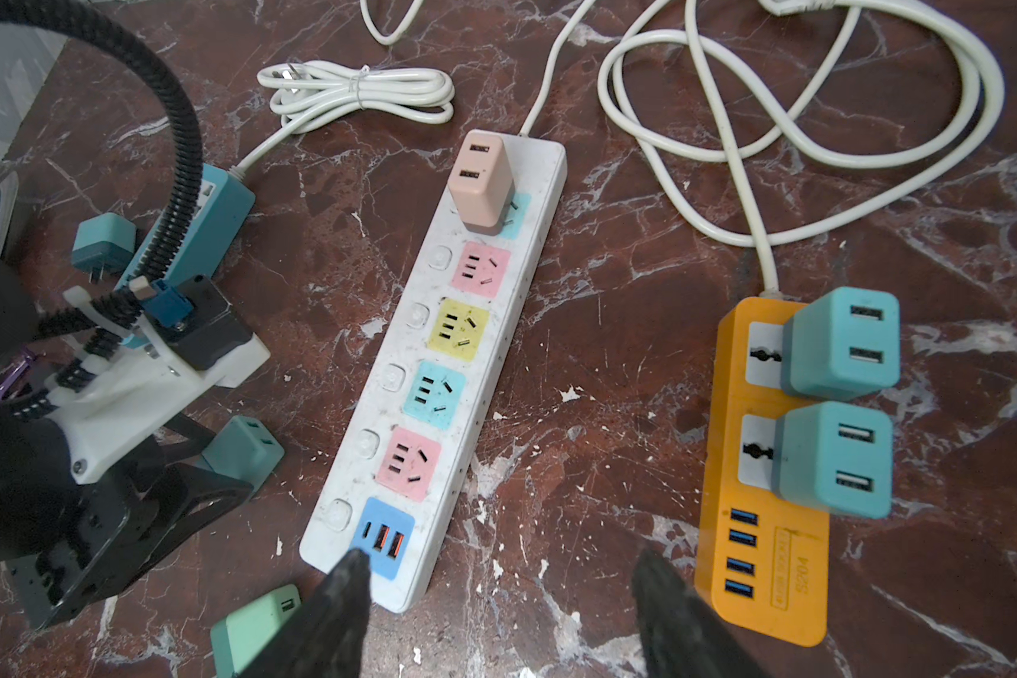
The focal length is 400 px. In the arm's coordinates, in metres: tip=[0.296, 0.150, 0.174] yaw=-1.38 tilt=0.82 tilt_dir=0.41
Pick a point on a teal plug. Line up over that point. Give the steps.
Teal plug: pixel (832, 468)
Spot straight below the gripper: (551, 515)
Gap right in the picture ≈ 0.121 m
Gap up in the picture ≈ 0.022 m
Picture right, in the arm's axes = (cos(yaw), sin(yaw)) = (cos(-1.38), sin(-1.38)) = (0.190, -0.982)
Picture up, in the arm's axes = (-sin(yaw), cos(yaw)) = (0.982, 0.190)
Move = gap right * picture right + gap up * picture up = 0.121 * (0.190, -0.982) + 0.022 * (0.982, 0.190) = (0.045, -0.115) m
Goal = tip + move = (0.296, 0.150) + (0.045, -0.115) = (0.341, 0.035) m
Length of the move = sqrt(0.045^2 + (-0.115)^2) = 0.123 m
Lined up to begin with (within 0.02 m)? 0.123 >= 0.02, so no
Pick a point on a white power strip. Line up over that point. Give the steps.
White power strip: pixel (387, 500)
Spot straight below the gripper: (551, 515)
Gap right in the picture ≈ -0.095 m
Gap up in the picture ≈ 0.008 m
Picture right, in the arm's axes = (cos(yaw), sin(yaw)) = (cos(-1.38), sin(-1.38)) = (0.190, -0.982)
Picture up, in the arm's axes = (-sin(yaw), cos(yaw)) = (0.982, 0.190)
Move = gap right * picture right + gap up * picture up = -0.095 * (0.190, -0.982) + 0.008 * (0.982, 0.190) = (-0.010, 0.095) m
Goal = tip + move = (0.296, 0.150) + (-0.010, 0.095) = (0.286, 0.245) m
Length of the move = sqrt((-0.010)^2 + 0.095^2) = 0.096 m
Lined up to begin with (within 0.02 m)? 0.096 >= 0.02, so no
